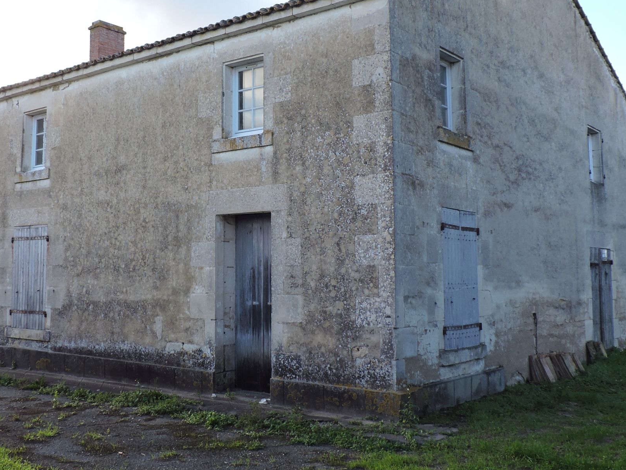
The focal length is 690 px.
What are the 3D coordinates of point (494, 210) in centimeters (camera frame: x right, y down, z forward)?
(250, -36, 983)

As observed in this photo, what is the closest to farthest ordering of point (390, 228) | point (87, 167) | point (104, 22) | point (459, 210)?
point (390, 228)
point (459, 210)
point (87, 167)
point (104, 22)

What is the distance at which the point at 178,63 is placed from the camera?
32.0 ft

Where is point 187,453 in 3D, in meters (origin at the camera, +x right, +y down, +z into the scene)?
(-1.13, 1.95, 6.21)

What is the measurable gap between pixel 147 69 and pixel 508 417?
6.86 metres

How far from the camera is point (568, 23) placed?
42.3 feet

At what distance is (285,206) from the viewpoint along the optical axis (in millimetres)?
8425

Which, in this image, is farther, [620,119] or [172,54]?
[620,119]

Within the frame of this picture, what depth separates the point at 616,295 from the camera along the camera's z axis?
14284 millimetres

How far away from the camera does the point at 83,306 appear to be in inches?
415

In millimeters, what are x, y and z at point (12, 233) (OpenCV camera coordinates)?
(-5293, -13, 11667)

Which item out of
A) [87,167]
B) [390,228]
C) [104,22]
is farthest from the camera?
[104,22]

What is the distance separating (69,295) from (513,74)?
25.3 feet

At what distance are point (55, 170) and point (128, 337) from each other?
131 inches

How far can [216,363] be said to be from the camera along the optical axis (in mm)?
8965

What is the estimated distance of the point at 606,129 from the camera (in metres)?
14.4

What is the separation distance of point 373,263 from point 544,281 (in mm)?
4547

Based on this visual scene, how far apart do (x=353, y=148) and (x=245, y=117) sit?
2.00m

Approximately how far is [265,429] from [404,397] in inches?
58.5

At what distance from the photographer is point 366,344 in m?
7.64

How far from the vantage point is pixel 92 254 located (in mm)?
10521

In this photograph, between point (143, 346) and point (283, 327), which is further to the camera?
point (143, 346)

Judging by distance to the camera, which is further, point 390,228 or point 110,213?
point 110,213
